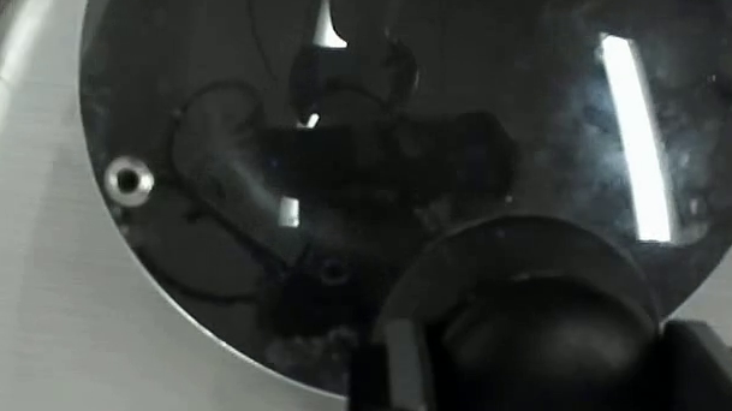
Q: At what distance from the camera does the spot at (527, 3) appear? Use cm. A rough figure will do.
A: It's 20 centimeters away.
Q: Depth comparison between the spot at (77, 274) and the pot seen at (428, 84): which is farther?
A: Farther: the spot at (77, 274)
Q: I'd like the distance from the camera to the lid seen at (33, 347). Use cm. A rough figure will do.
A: I'd say 49 centimeters.
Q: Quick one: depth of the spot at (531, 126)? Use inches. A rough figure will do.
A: 8 inches, roughly.
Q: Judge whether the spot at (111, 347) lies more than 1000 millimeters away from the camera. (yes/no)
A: No.
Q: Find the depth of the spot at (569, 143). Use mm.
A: It's about 207 millimeters away.
